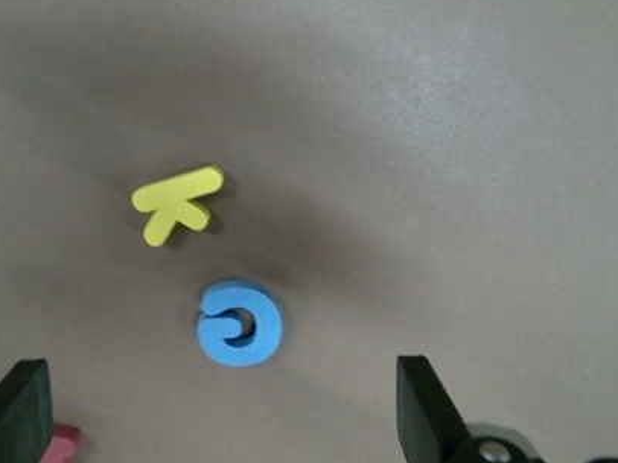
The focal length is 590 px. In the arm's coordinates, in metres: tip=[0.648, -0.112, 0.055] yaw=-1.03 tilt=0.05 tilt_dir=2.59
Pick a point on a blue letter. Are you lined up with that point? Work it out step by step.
Blue letter: at (239, 323)
Where the gripper would land: (238, 295)
Gap right in the image: about 0.001 m
Gap up in the image: about -0.011 m
Image right, in the arm's axes = (cos(yaw), sin(yaw)) = (cos(-1.03), sin(-1.03)) = (0.515, -0.857)
Image up, in the arm's axes = (-sin(yaw), cos(yaw)) = (0.857, 0.515)
Move = gap right * image right + gap up * image up = 0.001 * (0.515, -0.857) + (-0.011) * (0.857, 0.515) = (-0.009, -0.007) m
Goal = tip + move = (0.648, -0.112) + (-0.009, -0.007) = (0.639, -0.119) m
Distance to move = sqrt((-0.009)^2 + (-0.007)^2) = 0.011 m
Lined up (within 0.02 m)? 0.011 < 0.02, so yes
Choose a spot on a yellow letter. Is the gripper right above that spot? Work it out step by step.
Yellow letter: at (178, 203)
Where the gripper would land: (238, 295)
Gap right in the image: about -0.020 m
Gap up in the image: about 0.035 m
Image right, in the arm's axes = (cos(yaw), sin(yaw)) = (cos(-1.03), sin(-1.03)) = (0.515, -0.857)
Image up, in the arm's axes = (-sin(yaw), cos(yaw)) = (0.857, 0.515)
Move = gap right * image right + gap up * image up = -0.020 * (0.515, -0.857) + 0.035 * (0.857, 0.515) = (0.020, 0.035) m
Goal = tip + move = (0.648, -0.112) + (0.020, 0.035) = (0.668, -0.077) m
Distance to move = sqrt(0.020^2 + 0.035^2) = 0.040 m
Lined up (within 0.02 m)? 0.040 >= 0.02, so no
